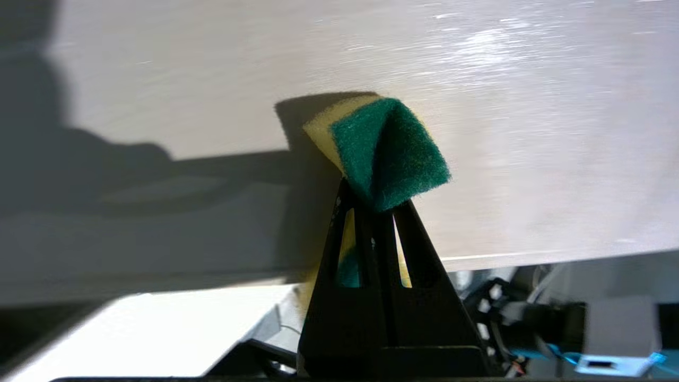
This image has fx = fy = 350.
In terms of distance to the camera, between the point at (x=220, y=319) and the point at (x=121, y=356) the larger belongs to the point at (x=220, y=319).
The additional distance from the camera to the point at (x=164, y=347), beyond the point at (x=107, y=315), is 3 centimeters.
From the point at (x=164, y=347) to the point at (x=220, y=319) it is 4 centimeters.
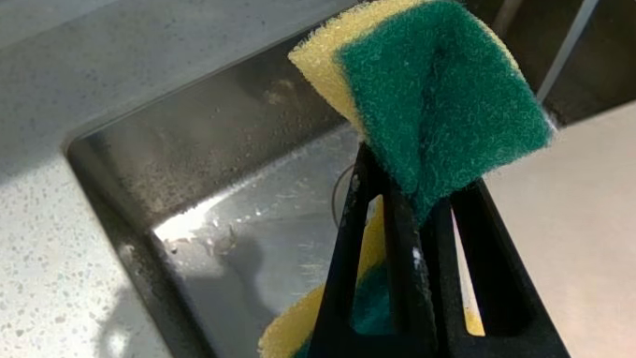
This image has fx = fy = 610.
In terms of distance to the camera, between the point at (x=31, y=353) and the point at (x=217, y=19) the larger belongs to the point at (x=217, y=19).
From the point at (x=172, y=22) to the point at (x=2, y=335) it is 27 centimeters.
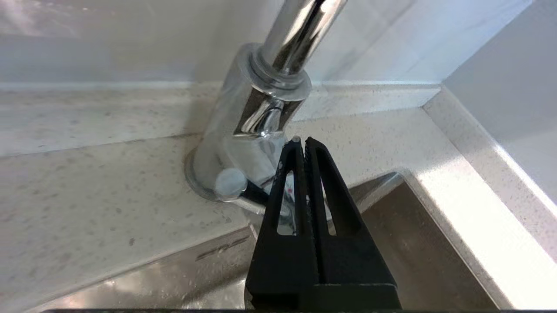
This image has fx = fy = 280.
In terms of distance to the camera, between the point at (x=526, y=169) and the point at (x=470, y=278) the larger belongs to the point at (x=526, y=169).
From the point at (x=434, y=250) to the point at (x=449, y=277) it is 4 centimeters.
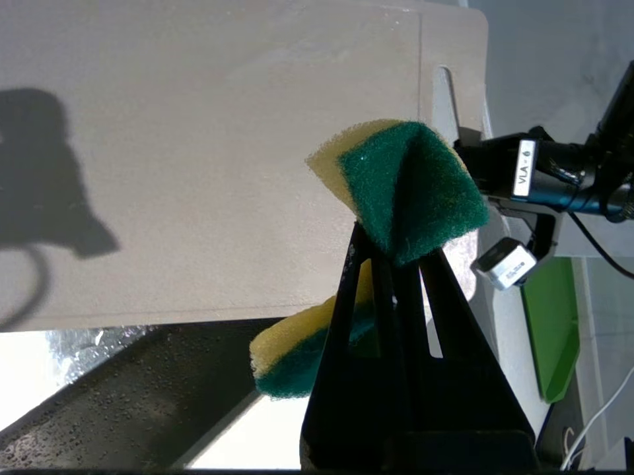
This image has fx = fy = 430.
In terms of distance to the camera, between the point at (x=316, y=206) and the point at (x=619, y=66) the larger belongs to the point at (x=619, y=66).
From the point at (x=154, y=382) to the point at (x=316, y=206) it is 26 centimeters.
